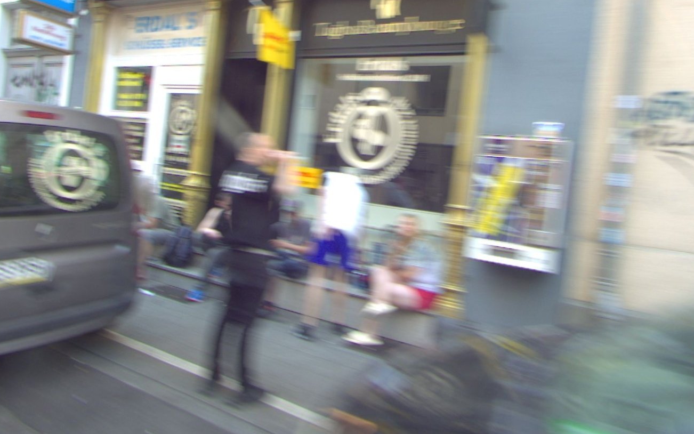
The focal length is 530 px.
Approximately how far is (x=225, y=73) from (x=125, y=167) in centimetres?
317

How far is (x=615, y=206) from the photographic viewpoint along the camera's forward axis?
404 centimetres

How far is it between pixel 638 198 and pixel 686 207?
12.9 inches

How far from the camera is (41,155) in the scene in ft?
10.7

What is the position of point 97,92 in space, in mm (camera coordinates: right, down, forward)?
(-3728, -1788, 7814)

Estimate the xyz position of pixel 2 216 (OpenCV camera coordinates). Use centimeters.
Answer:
(-202, 0, 310)

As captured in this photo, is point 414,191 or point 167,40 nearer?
point 167,40

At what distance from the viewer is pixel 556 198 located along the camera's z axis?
13.4 feet

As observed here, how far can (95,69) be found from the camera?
7764mm

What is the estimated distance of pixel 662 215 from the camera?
4044mm

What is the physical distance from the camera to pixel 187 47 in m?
7.10

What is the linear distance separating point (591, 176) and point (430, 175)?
6.00 meters

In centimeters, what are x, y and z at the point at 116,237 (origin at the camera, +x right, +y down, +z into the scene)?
(-167, 14, 383)

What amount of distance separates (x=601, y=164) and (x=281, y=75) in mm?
3490

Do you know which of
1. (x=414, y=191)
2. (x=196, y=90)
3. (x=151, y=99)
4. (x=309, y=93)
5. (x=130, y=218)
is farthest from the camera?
(x=414, y=191)

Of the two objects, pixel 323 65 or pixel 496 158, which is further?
pixel 323 65

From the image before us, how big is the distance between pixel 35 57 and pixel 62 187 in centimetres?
681

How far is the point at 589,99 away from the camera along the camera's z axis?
14.0 ft

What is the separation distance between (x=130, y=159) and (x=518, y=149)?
3.03 meters

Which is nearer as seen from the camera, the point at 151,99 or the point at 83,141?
the point at 83,141

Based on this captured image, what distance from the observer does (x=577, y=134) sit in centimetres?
431

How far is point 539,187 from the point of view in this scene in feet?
13.7

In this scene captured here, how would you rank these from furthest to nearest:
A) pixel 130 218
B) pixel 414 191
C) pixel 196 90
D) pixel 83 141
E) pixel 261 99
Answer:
pixel 414 191 > pixel 261 99 > pixel 196 90 > pixel 130 218 > pixel 83 141
